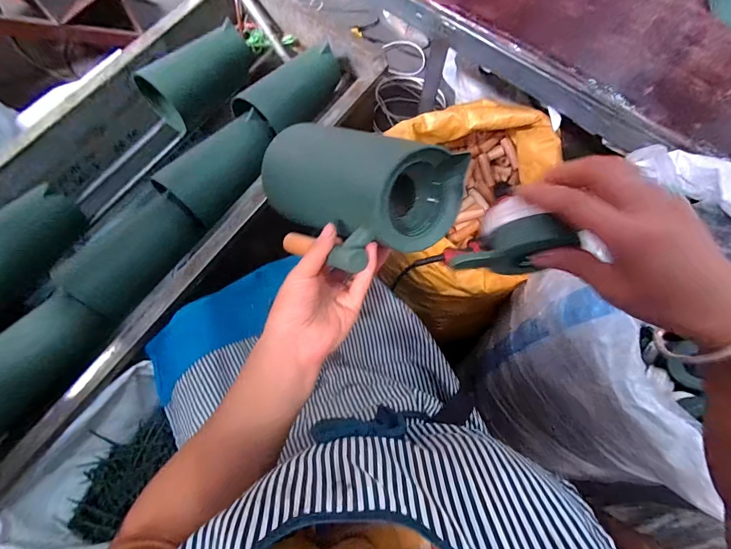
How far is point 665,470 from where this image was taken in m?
0.436

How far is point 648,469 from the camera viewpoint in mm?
470

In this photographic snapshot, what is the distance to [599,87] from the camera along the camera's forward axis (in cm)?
57.2

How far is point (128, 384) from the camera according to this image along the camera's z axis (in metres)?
0.626

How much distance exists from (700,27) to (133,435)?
1298mm

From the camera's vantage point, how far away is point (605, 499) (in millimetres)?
757

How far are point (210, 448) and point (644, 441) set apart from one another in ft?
1.678

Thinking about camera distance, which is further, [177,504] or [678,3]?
[678,3]

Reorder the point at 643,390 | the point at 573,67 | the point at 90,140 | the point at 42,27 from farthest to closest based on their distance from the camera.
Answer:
the point at 42,27 → the point at 90,140 → the point at 573,67 → the point at 643,390

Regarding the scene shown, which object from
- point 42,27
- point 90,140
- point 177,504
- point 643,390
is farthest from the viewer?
point 42,27

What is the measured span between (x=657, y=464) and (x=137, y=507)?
580mm

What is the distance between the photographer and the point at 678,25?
62.0 centimetres

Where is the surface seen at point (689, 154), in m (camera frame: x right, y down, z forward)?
(0.483, -0.179, 0.523)

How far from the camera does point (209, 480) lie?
28.2cm

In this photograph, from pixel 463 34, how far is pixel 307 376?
66.8cm

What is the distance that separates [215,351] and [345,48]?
2.395 feet

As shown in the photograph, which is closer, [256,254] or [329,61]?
[256,254]

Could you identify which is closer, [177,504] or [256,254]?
[177,504]

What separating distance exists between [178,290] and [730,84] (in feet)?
3.228

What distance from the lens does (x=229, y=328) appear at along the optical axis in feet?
1.864

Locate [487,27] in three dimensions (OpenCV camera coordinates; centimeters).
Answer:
(21.2, -42.9, 61.1)

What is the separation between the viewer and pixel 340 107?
0.745 m

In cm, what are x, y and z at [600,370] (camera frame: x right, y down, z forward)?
(31.2, 12.8, 46.7)
